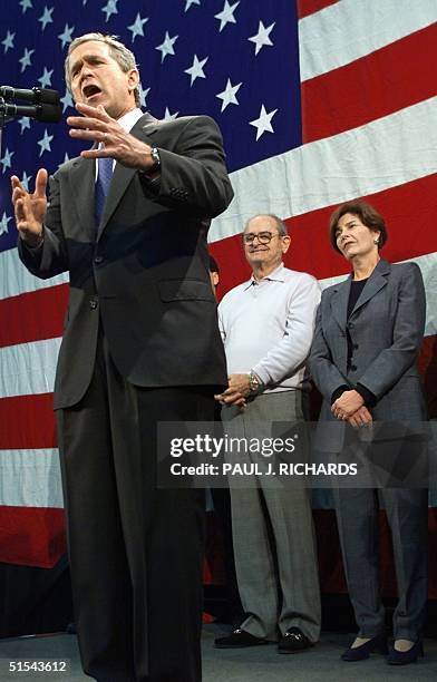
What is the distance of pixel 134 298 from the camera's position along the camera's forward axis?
1468mm

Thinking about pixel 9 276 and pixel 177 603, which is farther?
pixel 9 276

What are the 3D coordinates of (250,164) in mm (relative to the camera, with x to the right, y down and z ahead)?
(137, -762, 3658)

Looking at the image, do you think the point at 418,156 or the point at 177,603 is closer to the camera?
the point at 177,603

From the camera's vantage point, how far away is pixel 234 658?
106 inches

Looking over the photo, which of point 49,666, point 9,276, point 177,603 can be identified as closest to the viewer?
point 177,603

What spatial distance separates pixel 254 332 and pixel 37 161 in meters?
2.12

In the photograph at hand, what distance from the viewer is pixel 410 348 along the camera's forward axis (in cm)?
263

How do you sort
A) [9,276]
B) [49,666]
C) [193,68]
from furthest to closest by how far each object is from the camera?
[9,276] → [193,68] → [49,666]

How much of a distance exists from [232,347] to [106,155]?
1855mm

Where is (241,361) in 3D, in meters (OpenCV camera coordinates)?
(0.08, 0.07, 3.08)

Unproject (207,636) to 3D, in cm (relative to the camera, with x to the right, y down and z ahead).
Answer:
(-4, 111, 319)

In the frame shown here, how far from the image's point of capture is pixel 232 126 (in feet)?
12.2

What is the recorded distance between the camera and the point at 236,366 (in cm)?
309

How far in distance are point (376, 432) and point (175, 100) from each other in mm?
2047

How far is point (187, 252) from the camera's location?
4.91 ft

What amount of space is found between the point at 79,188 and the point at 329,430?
1.48m

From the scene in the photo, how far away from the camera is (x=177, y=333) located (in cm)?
147

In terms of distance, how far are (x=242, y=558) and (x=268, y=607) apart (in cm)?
19

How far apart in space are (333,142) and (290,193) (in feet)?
0.90

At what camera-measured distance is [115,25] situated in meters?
4.29

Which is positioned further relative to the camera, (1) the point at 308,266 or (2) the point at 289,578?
(1) the point at 308,266

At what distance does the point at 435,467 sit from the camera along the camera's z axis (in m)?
2.68
